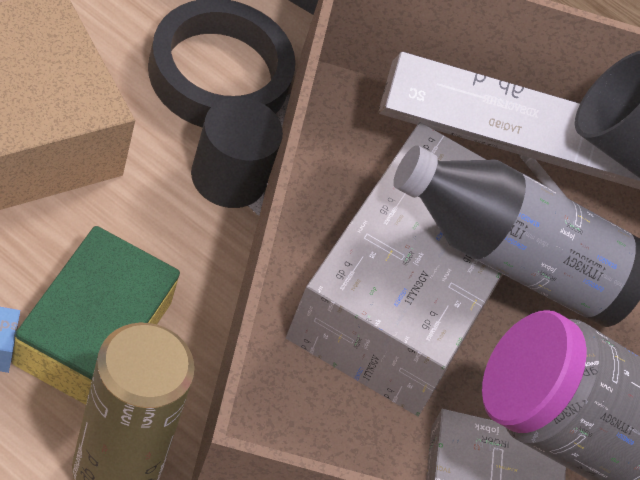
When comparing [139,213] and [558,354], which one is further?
[139,213]

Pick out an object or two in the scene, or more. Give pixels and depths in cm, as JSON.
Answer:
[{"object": "cylinder", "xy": [236, 152], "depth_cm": 115.6}]

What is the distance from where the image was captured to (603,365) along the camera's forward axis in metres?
0.971

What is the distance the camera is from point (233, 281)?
1165mm

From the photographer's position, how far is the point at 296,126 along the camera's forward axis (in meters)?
1.094

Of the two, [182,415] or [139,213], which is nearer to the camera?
[182,415]

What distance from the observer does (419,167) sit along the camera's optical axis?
42.79 inches

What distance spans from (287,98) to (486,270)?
22.0cm

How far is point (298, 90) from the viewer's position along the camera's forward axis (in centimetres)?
114.5

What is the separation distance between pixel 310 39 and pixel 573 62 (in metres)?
0.191

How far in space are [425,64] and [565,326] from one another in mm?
260

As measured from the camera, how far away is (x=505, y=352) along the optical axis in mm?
1006

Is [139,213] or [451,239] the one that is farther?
[139,213]

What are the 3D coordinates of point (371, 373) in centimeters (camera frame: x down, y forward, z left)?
(8.5, 112.5, -3.3)

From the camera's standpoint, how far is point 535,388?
0.970m

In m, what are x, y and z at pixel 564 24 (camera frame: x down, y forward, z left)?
(-0.147, 1.213, -0.167)

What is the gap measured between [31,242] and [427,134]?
27.1 centimetres

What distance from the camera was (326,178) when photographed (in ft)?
4.024
